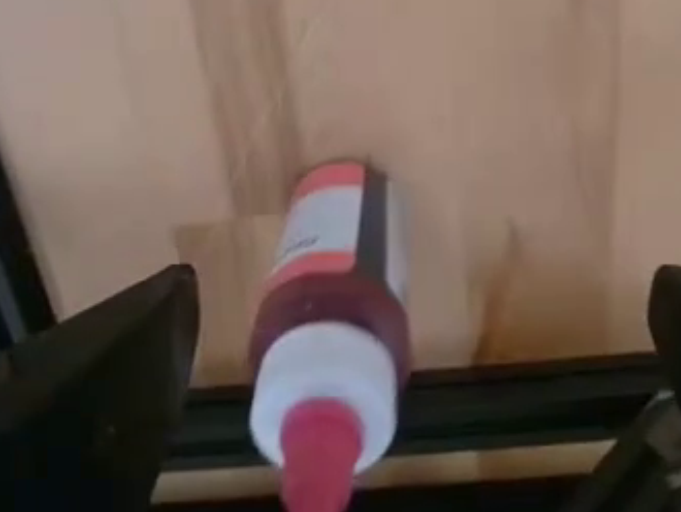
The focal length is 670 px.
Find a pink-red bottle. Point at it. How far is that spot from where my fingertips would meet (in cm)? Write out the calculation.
Where the fingertips would meet: at (441, 305), depth ≈ 10.9 cm
Pink-red bottle: at (329, 343), depth ≈ 12.6 cm
Ahead = object depth - fingertip depth = 12.6 - 10.9 = 1.7 cm
Right of the fingertips ≈ -2.0 cm
Down from the fingertips ≈ 1.0 cm
Total distance = √(ahead² + right² + down²) = √(1.7² + (-2.0)² + 1.0²) = 2.8 cm
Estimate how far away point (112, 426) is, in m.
0.08
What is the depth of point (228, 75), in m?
0.19
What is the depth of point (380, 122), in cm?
19.8
